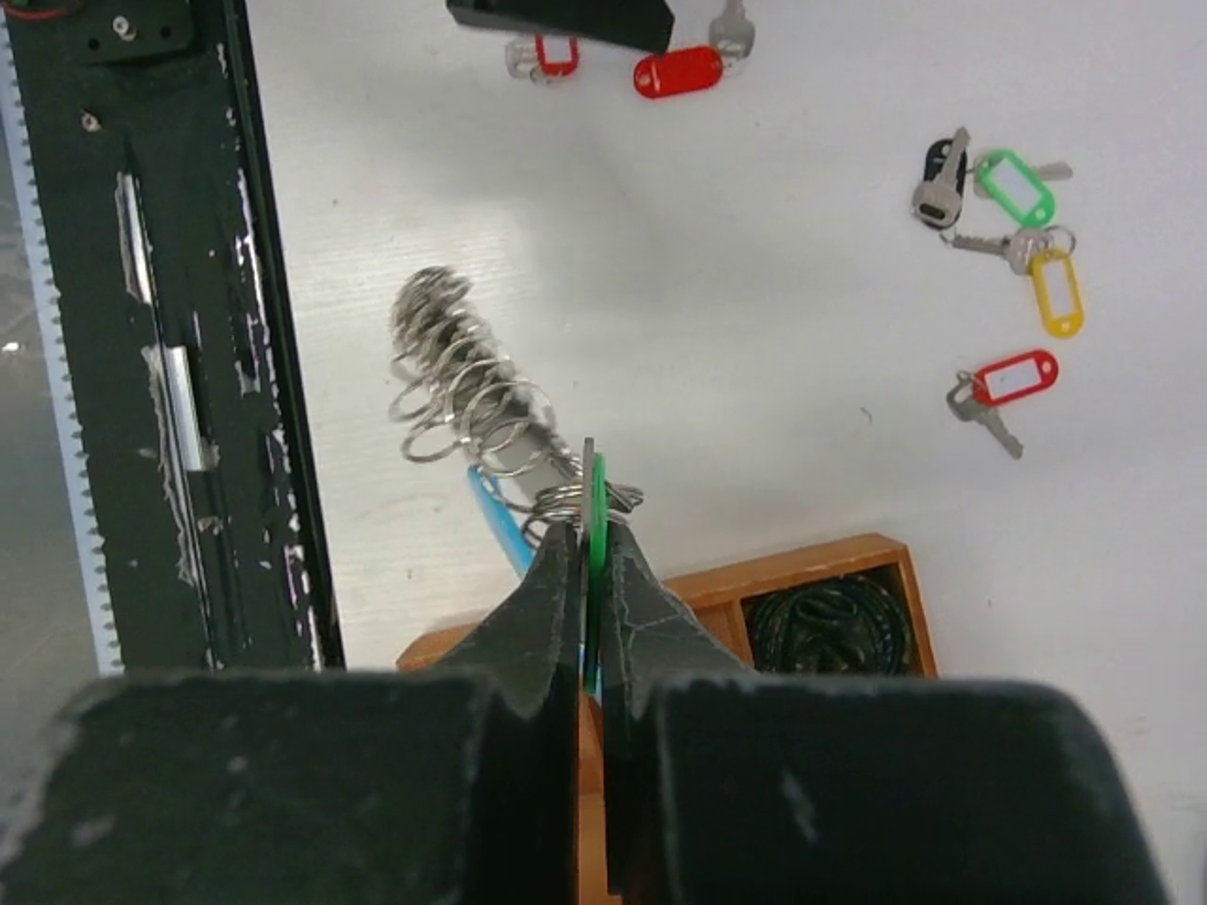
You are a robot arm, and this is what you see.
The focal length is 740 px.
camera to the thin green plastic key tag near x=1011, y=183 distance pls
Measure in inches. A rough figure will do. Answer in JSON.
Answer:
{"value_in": 15}
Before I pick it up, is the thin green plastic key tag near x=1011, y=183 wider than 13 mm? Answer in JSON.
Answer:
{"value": true}
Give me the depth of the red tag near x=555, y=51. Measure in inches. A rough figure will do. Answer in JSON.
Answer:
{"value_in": 15}
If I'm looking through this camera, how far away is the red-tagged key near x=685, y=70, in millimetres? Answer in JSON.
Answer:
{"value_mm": 392}
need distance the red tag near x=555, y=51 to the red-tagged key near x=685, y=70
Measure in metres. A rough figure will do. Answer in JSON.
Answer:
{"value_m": 0.07}
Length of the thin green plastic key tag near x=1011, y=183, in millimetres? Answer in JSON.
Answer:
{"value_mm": 49}
